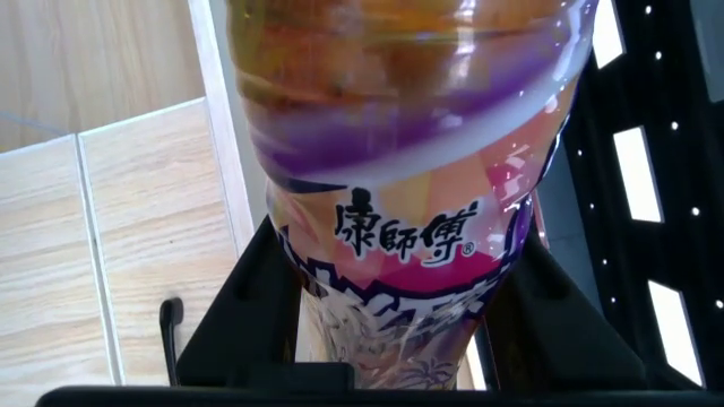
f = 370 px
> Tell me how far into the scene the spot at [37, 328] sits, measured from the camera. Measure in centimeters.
I'd estimate 33.3cm.
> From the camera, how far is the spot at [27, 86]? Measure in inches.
Looks like 39.0in.
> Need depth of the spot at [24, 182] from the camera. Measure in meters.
Roughly 0.343m.
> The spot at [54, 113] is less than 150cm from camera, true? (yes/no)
Yes
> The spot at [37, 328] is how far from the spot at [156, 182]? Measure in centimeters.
It's about 17.9cm.
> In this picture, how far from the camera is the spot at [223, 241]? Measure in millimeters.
About 292mm from the camera.
